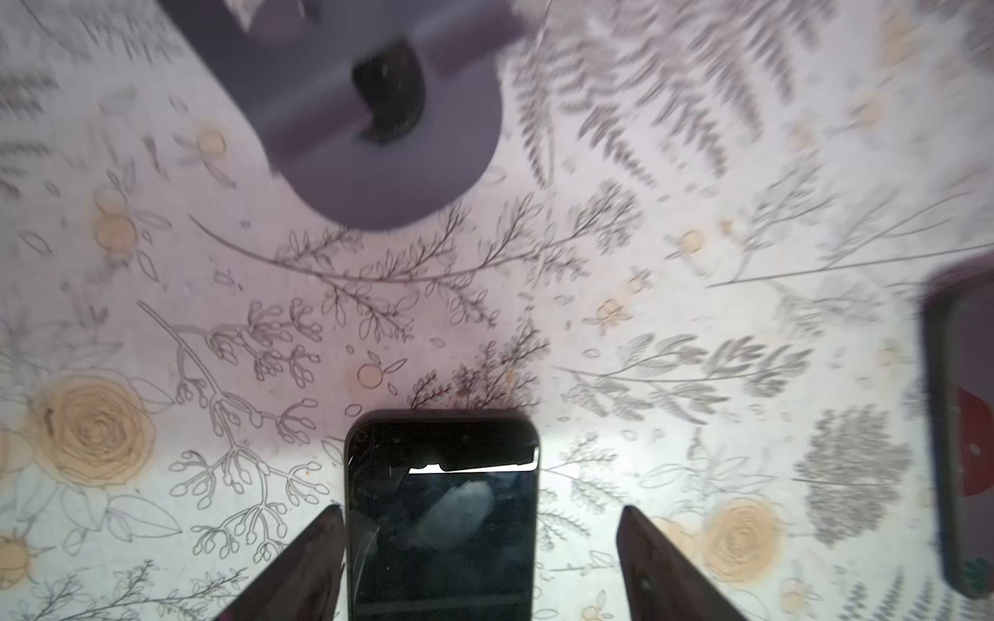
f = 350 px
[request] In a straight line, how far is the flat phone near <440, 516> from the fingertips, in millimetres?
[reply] 41 millimetres
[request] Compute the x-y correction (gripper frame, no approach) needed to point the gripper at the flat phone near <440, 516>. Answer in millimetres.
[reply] 15 millimetres left and 29 millimetres down
